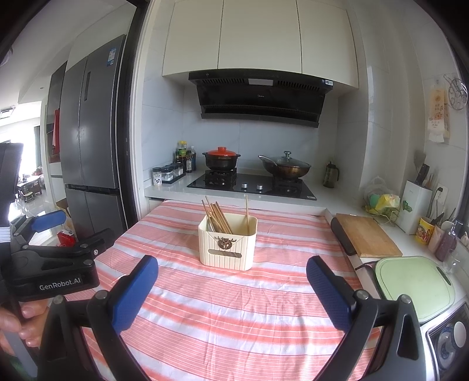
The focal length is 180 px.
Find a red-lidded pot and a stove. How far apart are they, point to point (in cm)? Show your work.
Red-lidded pot: at (220, 159), depth: about 109.7 cm
Stove: at (220, 180), depth: about 113.9 cm
Offset across the image: about 13.0 cm
Depth offset = 113.9 - 109.7 = 4.2 cm
Straight-line distance = sqrt(offset across the image^2 + depth offset^2) = sqrt(13.0^2 + 4.2^2) = 13.7 cm
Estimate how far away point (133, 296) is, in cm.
8.1
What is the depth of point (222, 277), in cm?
47.6
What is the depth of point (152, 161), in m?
1.04
